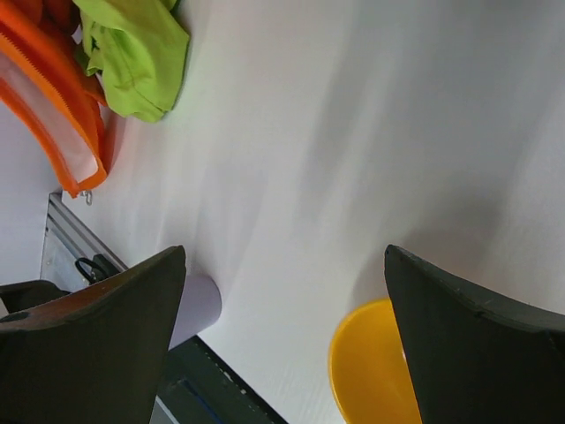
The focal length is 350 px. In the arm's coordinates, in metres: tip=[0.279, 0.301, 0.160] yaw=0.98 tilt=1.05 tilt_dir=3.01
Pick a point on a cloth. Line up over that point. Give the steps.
Cloth: pixel (137, 53)
Going straight down, the gripper lands at: (400, 237)
Error right in the image ≈ -0.246 m
Error up in the image ≈ 0.185 m
Image right, in the arm's axes = (cos(yaw), sin(yaw)) = (cos(0.98), sin(0.98)) = (0.557, 0.830)
Image up, in the arm's axes = (-sin(yaw), cos(yaw)) = (-0.830, 0.557)
Move = error right × image right + error up × image up = -0.246 × (0.557, 0.830) + 0.185 × (-0.830, 0.557) = (-0.291, -0.101) m
Target = tip + move = (0.279, 0.301) + (-0.291, -0.101) = (-0.012, 0.200) m
Length of the move = √((-0.291)² + (-0.101)²) = 0.308 m
Already lined up (within 0.02 m)? 0.308 ≥ 0.02, so no
